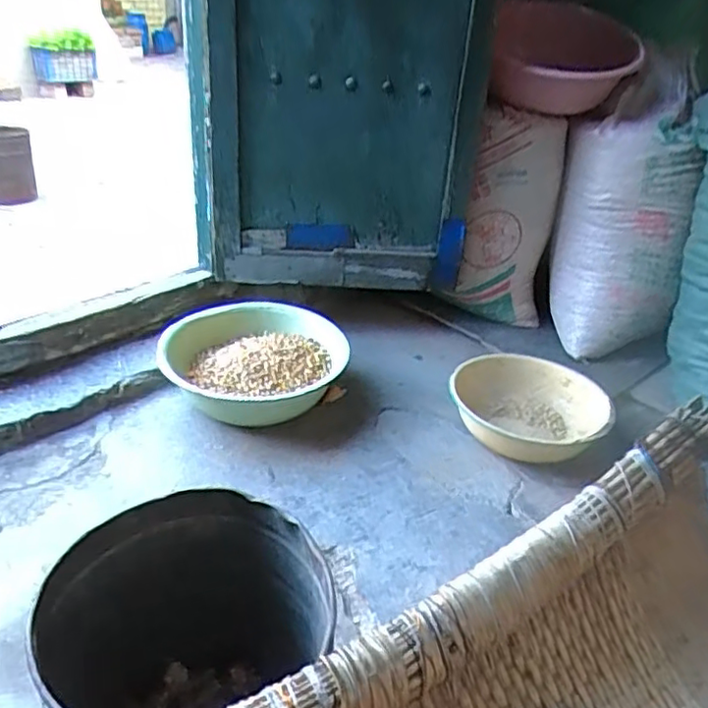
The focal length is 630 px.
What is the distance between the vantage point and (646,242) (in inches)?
51.50

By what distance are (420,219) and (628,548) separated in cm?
97.8

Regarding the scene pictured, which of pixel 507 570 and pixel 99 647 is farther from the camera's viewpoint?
pixel 99 647

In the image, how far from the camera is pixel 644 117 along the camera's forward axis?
4.301 ft

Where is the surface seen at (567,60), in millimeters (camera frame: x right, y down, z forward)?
(427, -589, 1266)

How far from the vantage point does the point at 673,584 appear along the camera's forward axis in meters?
0.441

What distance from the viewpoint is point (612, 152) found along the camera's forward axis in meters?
1.280

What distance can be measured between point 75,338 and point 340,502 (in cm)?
59.0

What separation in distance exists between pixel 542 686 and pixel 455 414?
83.1 cm

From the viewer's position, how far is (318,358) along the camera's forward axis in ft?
4.003

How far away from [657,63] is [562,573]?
1250 millimetres

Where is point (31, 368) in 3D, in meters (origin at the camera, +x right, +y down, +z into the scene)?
(-0.592, 0.027, 1.154)

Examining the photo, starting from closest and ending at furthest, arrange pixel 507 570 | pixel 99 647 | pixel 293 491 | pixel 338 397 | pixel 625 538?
pixel 507 570 → pixel 625 538 → pixel 99 647 → pixel 293 491 → pixel 338 397

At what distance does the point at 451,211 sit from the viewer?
4.292 feet

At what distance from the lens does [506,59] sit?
1206 mm

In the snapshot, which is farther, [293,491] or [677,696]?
[293,491]

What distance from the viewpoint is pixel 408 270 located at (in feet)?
4.560

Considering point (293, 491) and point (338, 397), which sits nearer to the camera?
point (293, 491)

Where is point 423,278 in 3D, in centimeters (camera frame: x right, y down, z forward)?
(15.4, -16.7, 139.8)

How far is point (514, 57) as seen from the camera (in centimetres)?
121.5

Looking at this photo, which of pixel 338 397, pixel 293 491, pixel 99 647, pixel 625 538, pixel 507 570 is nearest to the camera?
pixel 507 570

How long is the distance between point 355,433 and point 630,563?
741 mm

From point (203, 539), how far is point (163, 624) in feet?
0.361
